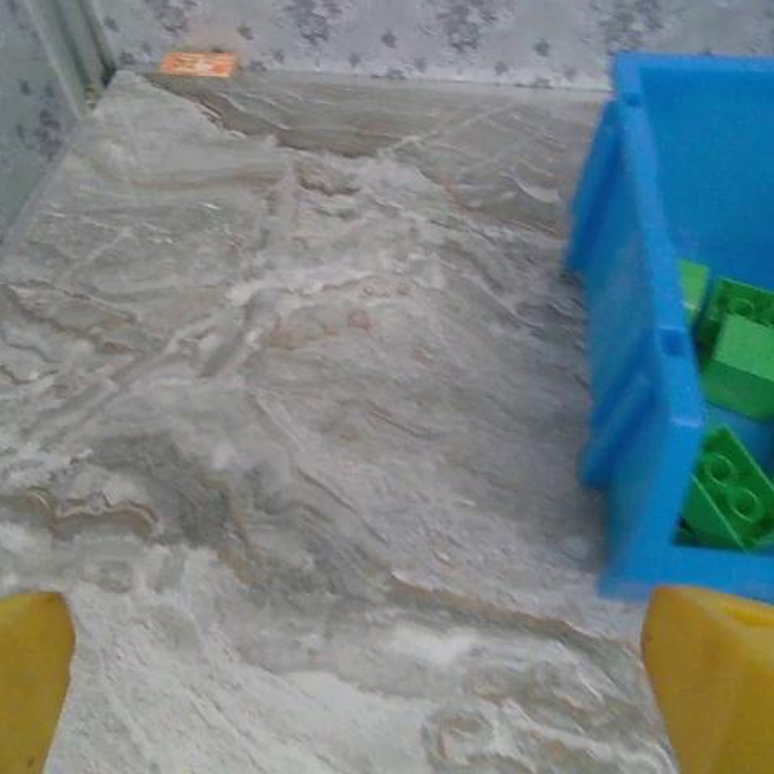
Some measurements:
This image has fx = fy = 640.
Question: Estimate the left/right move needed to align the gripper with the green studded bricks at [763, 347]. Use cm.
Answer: right by 19.7 centimeters

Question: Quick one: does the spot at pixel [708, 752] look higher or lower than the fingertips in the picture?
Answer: lower

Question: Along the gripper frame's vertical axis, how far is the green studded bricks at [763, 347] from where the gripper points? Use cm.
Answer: down by 4.0 centimeters

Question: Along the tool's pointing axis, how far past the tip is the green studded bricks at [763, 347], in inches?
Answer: 8.4 inches

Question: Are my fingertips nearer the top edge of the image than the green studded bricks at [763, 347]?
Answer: no

